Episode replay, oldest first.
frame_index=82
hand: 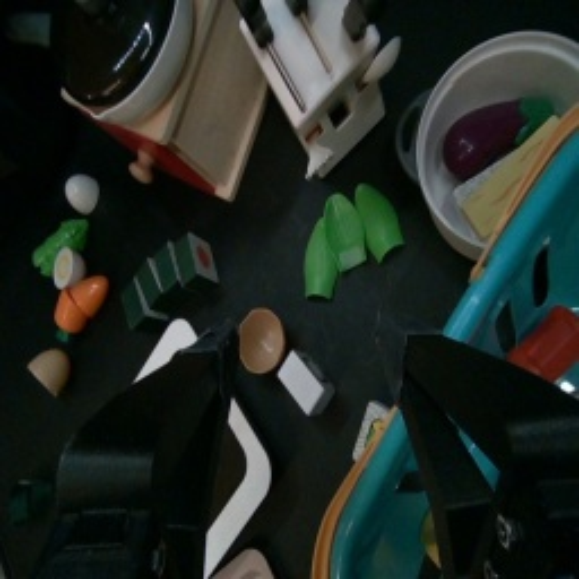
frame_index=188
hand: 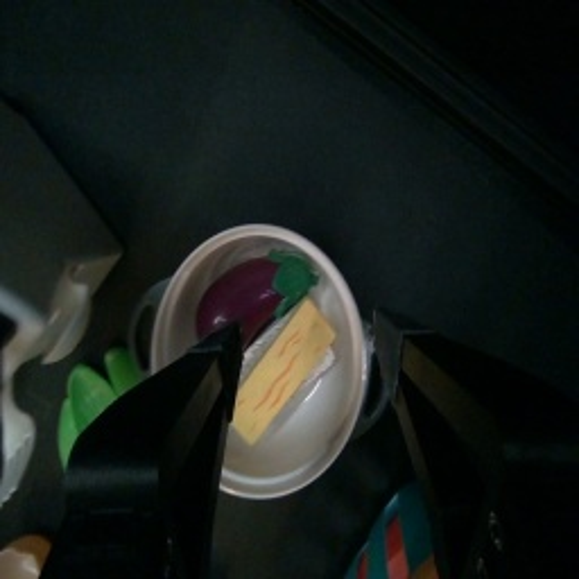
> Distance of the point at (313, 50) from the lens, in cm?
22.3
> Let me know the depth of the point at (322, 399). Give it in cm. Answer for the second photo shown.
22.7
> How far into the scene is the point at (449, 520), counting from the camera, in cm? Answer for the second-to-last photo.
9.9
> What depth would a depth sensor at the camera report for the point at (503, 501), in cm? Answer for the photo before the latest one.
7.3
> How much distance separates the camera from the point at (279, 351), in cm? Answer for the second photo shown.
22.1
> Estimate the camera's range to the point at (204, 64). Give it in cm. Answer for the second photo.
22.6
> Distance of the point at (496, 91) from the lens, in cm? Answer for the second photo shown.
22.2
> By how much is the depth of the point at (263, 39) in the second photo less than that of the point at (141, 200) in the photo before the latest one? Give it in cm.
21.1
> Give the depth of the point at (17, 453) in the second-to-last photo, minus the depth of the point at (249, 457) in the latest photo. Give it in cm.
22.4
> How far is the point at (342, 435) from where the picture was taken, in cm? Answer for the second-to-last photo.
30.1
